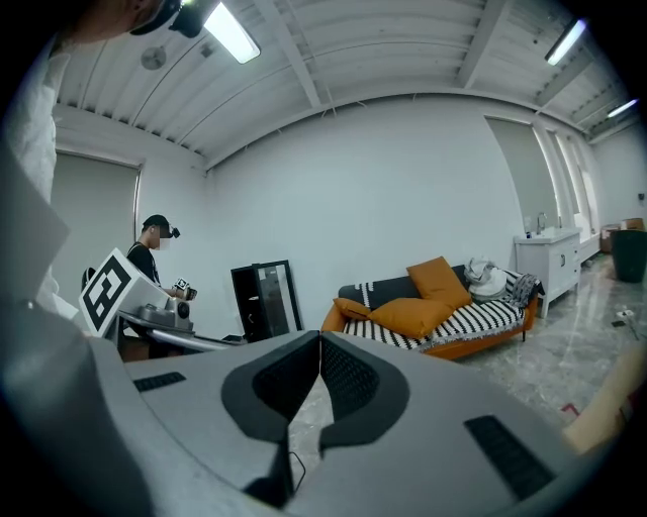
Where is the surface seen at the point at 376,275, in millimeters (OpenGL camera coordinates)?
(505, -183, -1471)

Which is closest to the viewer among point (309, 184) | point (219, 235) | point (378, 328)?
point (378, 328)

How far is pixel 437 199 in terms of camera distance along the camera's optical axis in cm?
125.8

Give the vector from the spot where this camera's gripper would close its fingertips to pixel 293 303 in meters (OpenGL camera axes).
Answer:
(-0.346, -0.461, -1.517)

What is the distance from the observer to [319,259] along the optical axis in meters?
1.606

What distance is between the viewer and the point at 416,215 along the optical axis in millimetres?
1330

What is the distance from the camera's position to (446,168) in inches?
46.96

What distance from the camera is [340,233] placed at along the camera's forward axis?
153.4 cm

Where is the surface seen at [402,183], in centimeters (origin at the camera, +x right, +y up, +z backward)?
(76.2, 72.9, -133.4)

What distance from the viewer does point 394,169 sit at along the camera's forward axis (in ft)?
4.397

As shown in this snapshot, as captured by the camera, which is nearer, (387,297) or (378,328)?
(378,328)

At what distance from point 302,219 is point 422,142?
1.547 m

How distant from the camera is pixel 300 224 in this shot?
1634 millimetres

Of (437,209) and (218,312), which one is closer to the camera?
(437,209)

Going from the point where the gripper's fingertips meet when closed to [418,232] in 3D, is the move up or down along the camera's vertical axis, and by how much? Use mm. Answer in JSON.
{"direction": "up", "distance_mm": 286}

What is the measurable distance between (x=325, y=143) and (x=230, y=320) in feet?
8.882

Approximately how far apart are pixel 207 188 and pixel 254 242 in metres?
1.307

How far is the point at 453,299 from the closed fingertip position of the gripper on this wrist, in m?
1.369

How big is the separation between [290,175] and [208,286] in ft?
6.539

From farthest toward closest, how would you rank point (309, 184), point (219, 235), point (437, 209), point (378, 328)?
1. point (219, 235)
2. point (309, 184)
3. point (437, 209)
4. point (378, 328)

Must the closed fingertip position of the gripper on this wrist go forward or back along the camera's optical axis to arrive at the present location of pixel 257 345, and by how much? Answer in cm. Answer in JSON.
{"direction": "back", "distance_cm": 2.5}

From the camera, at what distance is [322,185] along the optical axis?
154.1 cm

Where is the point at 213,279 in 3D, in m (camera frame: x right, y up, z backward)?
(-1.701, -0.341, -2.010)

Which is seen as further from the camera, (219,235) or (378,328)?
(219,235)

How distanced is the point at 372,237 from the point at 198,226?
7.502 feet

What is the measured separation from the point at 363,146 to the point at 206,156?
2224 mm

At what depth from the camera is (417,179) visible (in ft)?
4.239
